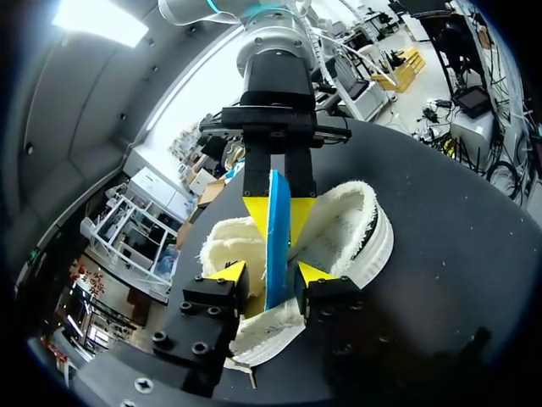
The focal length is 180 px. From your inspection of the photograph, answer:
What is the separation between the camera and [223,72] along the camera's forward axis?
359.5 cm

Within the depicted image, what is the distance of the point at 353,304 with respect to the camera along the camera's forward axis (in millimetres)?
66

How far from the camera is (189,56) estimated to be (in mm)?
2903

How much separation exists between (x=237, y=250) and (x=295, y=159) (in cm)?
8.7

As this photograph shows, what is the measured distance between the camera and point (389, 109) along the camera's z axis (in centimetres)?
133.1

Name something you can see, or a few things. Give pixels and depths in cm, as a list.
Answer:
- thin blue insole (276, 234): 9.9 cm

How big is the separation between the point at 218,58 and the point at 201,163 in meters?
2.811

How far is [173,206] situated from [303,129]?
14.194ft

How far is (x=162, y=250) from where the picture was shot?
2.865 metres

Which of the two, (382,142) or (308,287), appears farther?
(382,142)

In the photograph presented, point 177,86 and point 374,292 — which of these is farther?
point 177,86

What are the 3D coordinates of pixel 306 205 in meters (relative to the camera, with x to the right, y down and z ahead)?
(0.025, 0.005, 0.132)

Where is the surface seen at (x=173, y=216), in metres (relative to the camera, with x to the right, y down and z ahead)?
(-2.271, 0.405, 3.627)

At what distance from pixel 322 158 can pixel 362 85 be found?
162.0 cm

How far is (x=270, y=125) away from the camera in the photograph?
136mm

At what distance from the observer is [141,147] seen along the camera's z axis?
12.864 feet

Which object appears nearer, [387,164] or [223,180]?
[387,164]

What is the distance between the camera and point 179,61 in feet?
9.480
